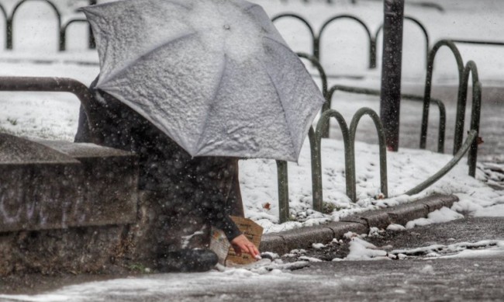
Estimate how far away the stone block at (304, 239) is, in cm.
1439.1
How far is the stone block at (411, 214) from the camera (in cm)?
1656.2
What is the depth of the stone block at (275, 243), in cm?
1385.2
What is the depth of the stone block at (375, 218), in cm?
1585.2
